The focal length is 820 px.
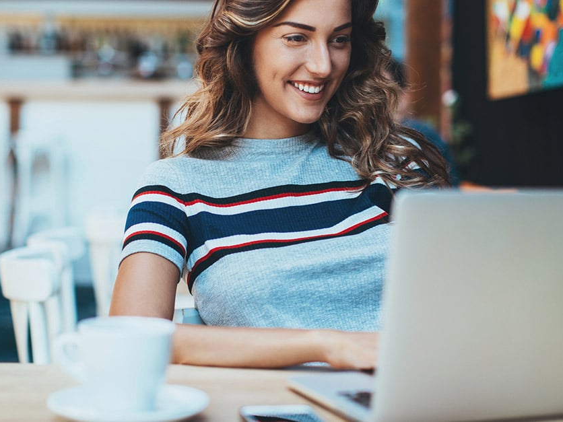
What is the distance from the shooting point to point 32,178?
15.9 feet

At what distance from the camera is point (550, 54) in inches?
161

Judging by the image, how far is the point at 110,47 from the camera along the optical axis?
732cm

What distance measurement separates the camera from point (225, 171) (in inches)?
56.2

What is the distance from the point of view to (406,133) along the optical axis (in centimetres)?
163

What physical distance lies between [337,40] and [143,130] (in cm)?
372

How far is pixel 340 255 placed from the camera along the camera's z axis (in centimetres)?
132

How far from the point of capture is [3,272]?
144 centimetres

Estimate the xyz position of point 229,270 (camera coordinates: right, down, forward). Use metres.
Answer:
(-0.08, 0.09, 1.29)

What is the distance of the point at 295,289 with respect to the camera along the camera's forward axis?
1.29 meters

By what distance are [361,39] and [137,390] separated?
106 cm

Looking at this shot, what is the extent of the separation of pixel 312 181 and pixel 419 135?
0.28 meters

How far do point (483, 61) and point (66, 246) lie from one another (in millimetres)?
4376

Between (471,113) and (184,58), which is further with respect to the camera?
(184,58)

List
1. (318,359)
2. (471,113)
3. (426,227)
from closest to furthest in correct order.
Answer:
(426,227) < (318,359) < (471,113)

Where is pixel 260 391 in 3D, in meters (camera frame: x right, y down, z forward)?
(-0.02, 0.19, 0.87)

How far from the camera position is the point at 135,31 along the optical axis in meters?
7.52

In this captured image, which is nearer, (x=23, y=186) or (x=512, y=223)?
(x=512, y=223)

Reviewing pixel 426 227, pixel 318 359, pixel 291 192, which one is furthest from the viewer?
pixel 291 192

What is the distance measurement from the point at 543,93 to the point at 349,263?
344 centimetres

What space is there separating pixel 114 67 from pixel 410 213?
261 inches

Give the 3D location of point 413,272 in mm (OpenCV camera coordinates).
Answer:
(102, 48, 638)

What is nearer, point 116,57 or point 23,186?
point 23,186
